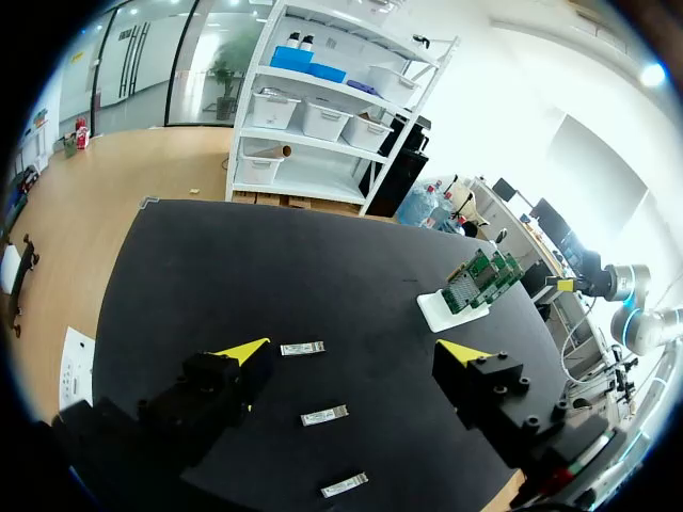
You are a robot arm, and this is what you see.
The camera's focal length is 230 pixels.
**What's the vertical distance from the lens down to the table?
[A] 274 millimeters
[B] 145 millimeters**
A

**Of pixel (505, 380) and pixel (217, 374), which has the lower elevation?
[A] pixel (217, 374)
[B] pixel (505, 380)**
A

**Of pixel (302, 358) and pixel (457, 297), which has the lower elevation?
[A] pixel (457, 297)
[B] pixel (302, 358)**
B

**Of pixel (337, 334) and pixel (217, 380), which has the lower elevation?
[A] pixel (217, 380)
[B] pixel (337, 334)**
B

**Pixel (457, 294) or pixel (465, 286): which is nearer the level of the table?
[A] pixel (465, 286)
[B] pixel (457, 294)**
B

